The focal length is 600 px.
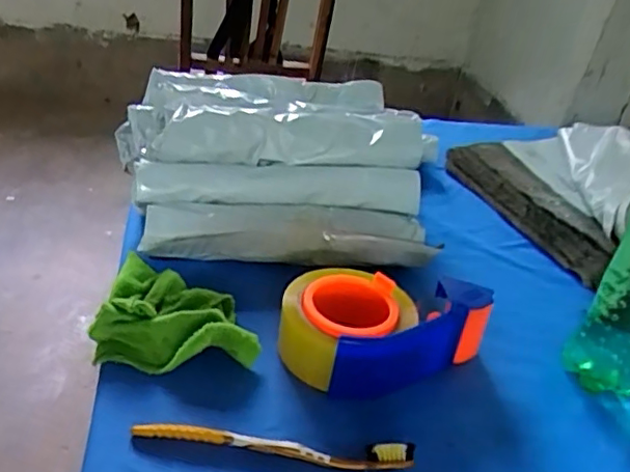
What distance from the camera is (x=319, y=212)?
1.900ft

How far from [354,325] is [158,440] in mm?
160

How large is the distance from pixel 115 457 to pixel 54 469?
81.5 cm

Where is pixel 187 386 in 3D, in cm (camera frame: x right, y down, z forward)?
(-9.3, 11.0, 43.3)

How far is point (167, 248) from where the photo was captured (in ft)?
1.745

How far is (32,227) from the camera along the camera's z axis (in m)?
1.699

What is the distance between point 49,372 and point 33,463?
0.224 m

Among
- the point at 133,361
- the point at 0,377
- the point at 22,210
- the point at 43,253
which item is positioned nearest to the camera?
the point at 133,361

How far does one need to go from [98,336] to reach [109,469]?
0.113 m

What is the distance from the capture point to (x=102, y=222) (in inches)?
70.39

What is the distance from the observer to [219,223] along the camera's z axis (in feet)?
1.801

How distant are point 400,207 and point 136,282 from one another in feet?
0.861

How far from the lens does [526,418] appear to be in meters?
0.462

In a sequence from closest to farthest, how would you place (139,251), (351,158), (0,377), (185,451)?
(185,451)
(139,251)
(351,158)
(0,377)

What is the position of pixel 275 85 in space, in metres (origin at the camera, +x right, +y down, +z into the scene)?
(-0.049, -0.183, 0.740)

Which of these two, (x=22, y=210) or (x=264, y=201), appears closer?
(x=264, y=201)

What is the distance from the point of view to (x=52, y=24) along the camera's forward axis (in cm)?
227.0

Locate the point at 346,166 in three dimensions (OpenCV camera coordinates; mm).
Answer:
(30, -68, 599)

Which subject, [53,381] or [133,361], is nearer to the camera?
[133,361]

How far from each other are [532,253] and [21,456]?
0.956m

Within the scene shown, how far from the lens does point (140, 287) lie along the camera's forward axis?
0.502m

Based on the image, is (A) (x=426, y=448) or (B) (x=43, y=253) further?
(B) (x=43, y=253)

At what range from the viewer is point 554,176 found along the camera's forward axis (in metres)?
0.818
